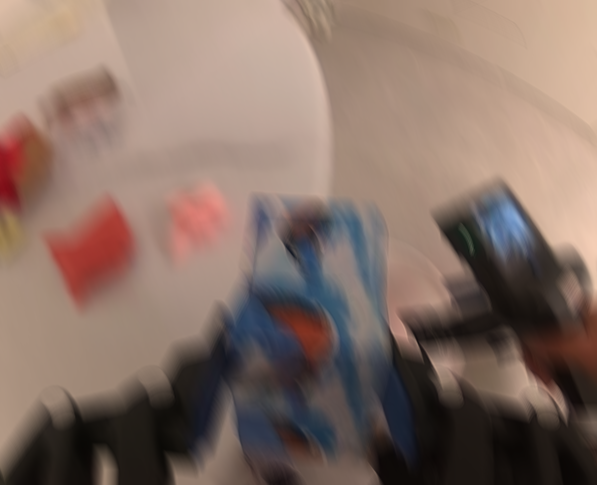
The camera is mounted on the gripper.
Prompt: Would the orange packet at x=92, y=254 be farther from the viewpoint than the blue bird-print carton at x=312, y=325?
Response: yes

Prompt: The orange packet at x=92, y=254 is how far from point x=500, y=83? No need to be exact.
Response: 2.0 metres

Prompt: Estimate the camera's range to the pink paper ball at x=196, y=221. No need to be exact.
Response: 0.2 metres

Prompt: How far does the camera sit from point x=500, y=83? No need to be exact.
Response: 1.5 metres

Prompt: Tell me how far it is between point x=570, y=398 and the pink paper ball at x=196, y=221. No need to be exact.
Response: 0.3 metres

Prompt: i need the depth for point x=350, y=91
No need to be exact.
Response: 1.4 metres

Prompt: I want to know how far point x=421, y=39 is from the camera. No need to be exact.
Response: 1.6 metres

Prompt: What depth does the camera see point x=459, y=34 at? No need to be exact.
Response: 1.4 metres

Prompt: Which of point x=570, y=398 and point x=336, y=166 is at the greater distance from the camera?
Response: point x=336, y=166

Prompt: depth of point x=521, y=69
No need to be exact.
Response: 1.3 metres

